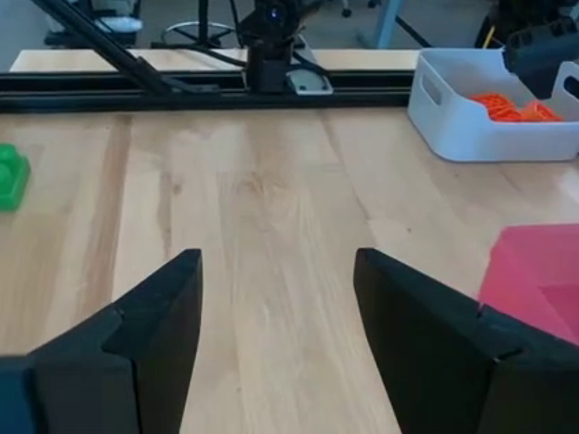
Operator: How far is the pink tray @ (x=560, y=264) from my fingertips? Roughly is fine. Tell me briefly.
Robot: Estimated at 14 inches.
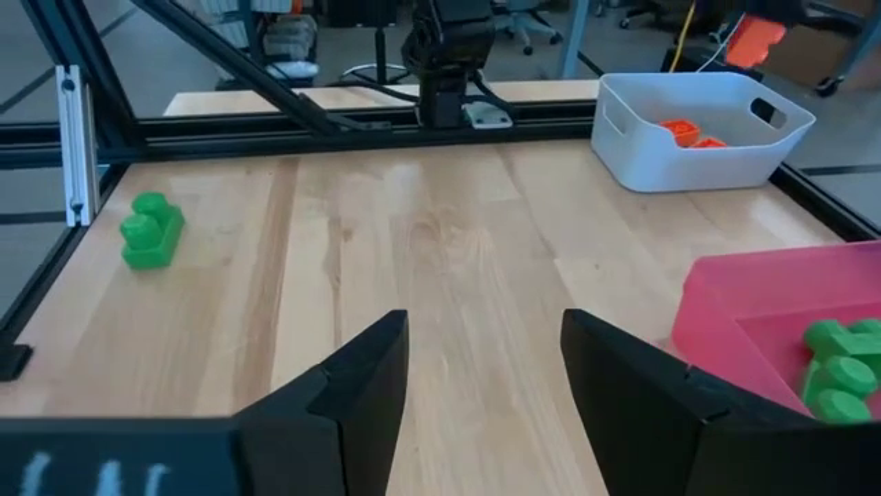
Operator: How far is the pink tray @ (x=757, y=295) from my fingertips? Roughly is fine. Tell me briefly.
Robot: Estimated at 12 inches.
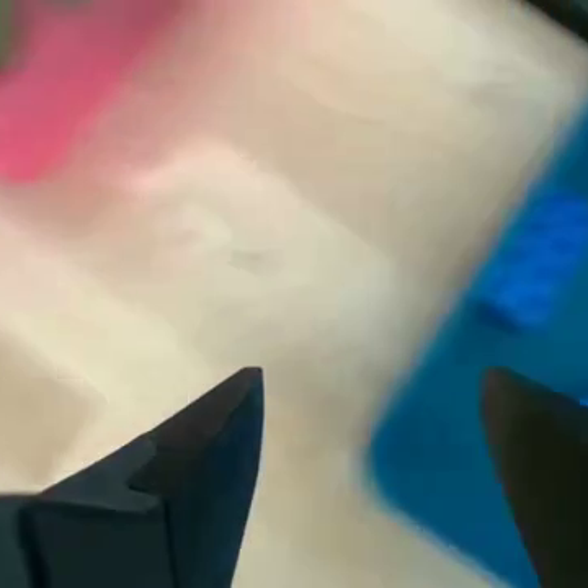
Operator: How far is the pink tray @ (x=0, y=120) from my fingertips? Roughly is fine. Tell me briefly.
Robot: Estimated at 10 inches.
